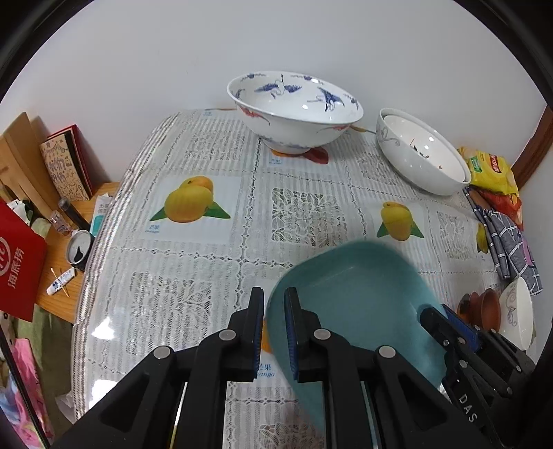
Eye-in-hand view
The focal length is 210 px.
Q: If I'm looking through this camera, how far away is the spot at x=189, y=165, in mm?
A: Depth: 244 millimetres.
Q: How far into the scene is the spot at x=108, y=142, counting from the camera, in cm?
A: Looks like 35.3 centimetres.
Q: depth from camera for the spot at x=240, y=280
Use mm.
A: The spot at x=240, y=280 sits about 181 millimetres away.
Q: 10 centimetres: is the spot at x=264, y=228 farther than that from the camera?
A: yes
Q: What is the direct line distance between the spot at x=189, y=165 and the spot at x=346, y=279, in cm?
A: 22.4 centimetres
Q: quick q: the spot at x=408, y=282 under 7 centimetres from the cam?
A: no
